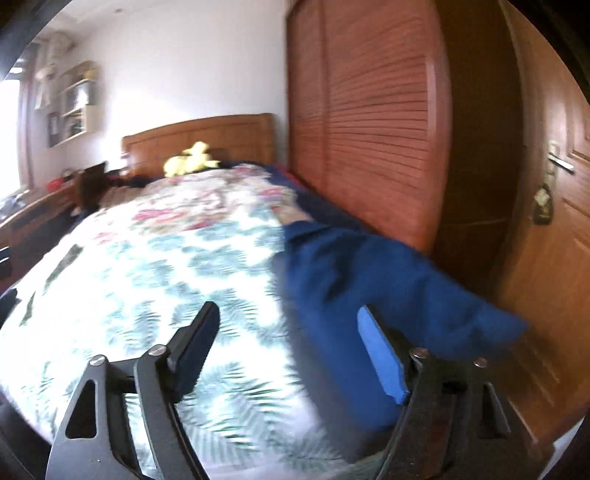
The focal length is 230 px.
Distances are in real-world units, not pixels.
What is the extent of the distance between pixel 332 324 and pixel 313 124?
114.1 cm

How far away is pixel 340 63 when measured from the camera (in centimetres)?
67.7

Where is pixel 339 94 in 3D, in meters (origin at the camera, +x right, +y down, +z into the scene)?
(0.205, -0.612, 0.761)

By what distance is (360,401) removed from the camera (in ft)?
0.52

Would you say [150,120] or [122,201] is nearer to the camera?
[122,201]

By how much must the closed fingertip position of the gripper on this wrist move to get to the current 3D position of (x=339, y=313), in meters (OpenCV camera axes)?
(0.054, 0.038, 0.107)

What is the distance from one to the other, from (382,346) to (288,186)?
1185mm

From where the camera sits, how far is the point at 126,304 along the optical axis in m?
0.42

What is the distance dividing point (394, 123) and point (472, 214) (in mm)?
332

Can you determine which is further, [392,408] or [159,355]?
[392,408]

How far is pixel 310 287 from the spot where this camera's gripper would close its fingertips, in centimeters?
15.7

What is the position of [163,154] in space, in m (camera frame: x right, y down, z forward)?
(-1.094, -0.795, 1.662)

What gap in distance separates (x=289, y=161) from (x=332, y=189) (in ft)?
2.62

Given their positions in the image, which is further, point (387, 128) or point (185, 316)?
point (387, 128)

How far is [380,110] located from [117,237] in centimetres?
109.1

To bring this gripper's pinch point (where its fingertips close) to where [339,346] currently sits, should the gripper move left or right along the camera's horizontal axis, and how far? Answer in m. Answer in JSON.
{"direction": "right", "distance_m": 0.048}

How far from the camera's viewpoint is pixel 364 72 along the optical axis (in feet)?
1.84

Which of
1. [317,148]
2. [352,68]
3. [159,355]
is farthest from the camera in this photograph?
[317,148]

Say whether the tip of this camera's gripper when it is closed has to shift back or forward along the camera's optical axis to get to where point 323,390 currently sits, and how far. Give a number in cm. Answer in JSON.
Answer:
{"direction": "forward", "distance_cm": 7.5}

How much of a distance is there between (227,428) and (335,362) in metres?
0.16

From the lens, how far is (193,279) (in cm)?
52.2

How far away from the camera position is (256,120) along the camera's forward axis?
1.77 metres

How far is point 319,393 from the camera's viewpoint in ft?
0.69

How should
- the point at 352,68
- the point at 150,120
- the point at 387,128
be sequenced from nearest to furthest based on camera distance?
the point at 387,128
the point at 352,68
the point at 150,120

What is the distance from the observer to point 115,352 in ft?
0.98

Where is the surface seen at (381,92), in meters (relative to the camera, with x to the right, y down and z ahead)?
(0.274, -0.448, 0.517)

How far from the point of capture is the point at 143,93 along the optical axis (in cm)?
141.2
